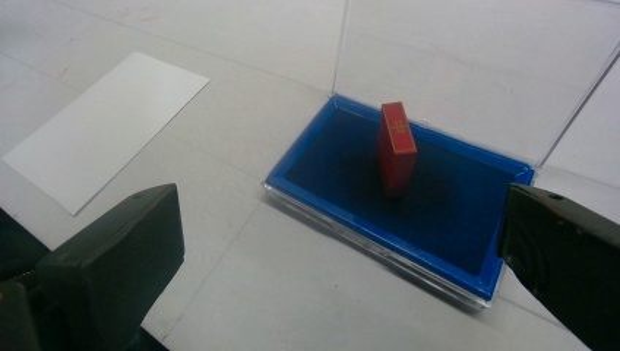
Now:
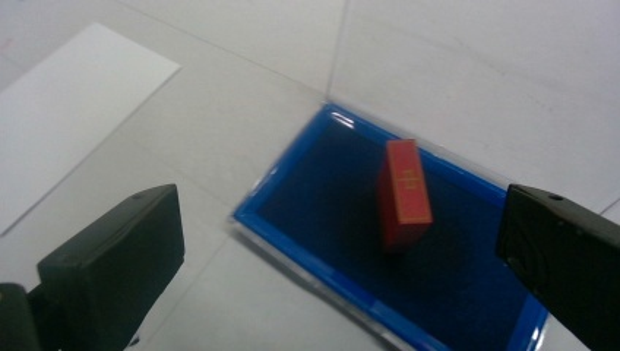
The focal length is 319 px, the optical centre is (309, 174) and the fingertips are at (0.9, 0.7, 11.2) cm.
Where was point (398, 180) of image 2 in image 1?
[391, 128]
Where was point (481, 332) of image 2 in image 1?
[466, 247]
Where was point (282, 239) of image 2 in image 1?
[307, 194]
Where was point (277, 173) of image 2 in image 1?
[298, 147]
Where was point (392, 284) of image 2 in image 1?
[396, 220]
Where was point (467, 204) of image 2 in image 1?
[448, 159]
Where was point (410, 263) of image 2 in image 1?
[408, 204]
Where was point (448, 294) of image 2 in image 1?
[438, 223]
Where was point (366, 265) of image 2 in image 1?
[375, 208]
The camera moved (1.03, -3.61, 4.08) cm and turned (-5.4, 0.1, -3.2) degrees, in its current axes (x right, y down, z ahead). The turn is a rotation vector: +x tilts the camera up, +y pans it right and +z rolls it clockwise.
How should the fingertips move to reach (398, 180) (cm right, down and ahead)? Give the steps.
In image 1: (391, 128)
Lens distortion: small
Without the rotation = (391, 128) rotated by (5.4, -0.1, 3.2) degrees = (395, 102)
Shift in y = 102 - 180 = -78 px
Pixels from centre = 102 - 174 = -72 px
Depth = (focal length * move down - pixels from centre * move ahead) / shift = (319 * (-3.61) - (-72) * 4.08) / (-78) = (-1151.59 - (-293.76)) / (-78) = -857.83 / (-78) = 11.0 cm
Right of the camera = (x - centre x) * depth / focal length = (398 - 309) * 11.0 / 319 = 3.1 cm
Down from the camera = (y - centre y) * depth / focal length = (180 - 174) * 11.0 / 319 = 0.2 cm
Offset = (right, down, depth) - fingertips = (3.1, 0.2, 11.0) - (0.9, 0.7, 11.2) = (2.2, -0.5, -0.2) cm
Would closing now pinch that exact spot? maybe
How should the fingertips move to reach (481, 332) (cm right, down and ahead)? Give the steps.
In image 1: (466, 247)
Lens distortion: small
Without the rotation = (466, 247) rotated by (5.4, -0.1, 3.2) degrees = (459, 224)
Shift in y = 224 - 332 = -108 px
Pixels from centre = 224 - 174 = 50 px
Depth = (focal length * move down - pixels from centre * move ahead) / shift = (319 * (-3.61) - 50 * 4.08) / (-108) = (-1151.59 - 204) / (-108) = -1355.59 / (-108) = 12.6 cm
Right of the camera = (x - centre x) * depth / focal length = (481 - 309) * 12.6 / 319 = 6.8 cm
Down from the camera = (y - centre y) * depth / focal length = (332 - 174) * 12.6 / 319 = 6.2 cm
Offset = (right, down, depth) - fingertips = (6.8, 6.2, 12.6) - (0.9, 0.7, 11.2) = (5.9, 5.5, 1.4) cm
Would closing now pinch that exact spot? no
